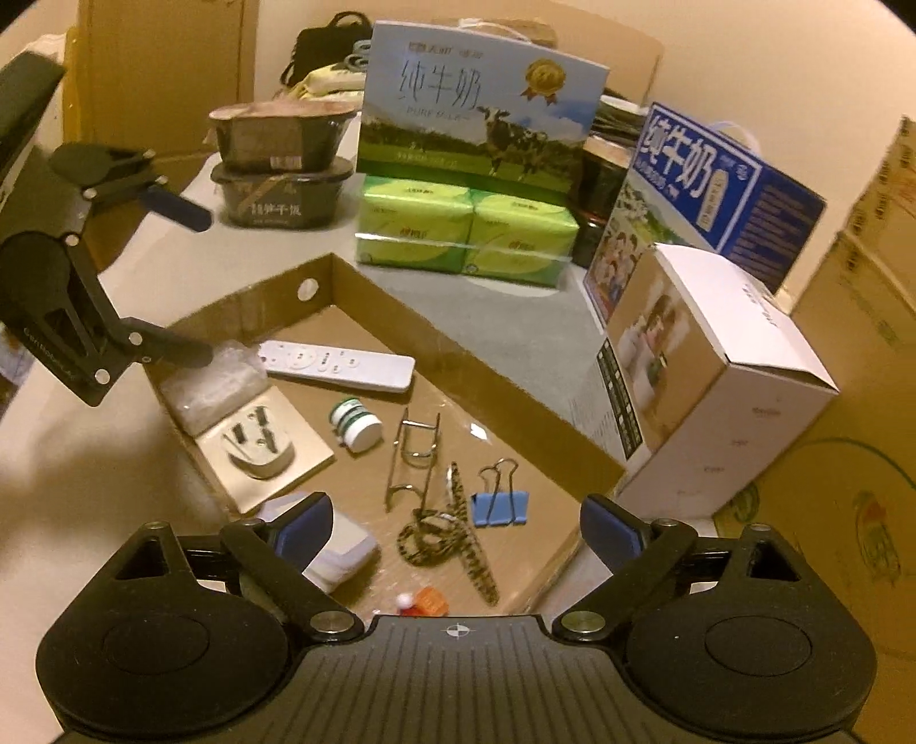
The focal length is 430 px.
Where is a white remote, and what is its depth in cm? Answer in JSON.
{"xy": [338, 364], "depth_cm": 36.2}
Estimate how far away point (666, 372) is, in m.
0.25
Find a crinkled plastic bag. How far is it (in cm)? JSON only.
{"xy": [212, 383], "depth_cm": 30.5}
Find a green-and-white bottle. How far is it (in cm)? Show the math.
Location: (354, 423)
Edge pixels: (334, 407), (374, 446)
Apparent size = sqrt((374 - 334)**2 + (446 - 407)**2) = 56 px
Physical size ~ 4.3 cm
Distance from the camera = focal length * physical size / apparent size = 430 * 4.3 / 56 = 33.0 cm
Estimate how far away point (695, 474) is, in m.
0.28
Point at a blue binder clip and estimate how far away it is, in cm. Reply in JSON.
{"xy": [498, 506], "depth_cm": 31.0}
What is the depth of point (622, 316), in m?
0.32
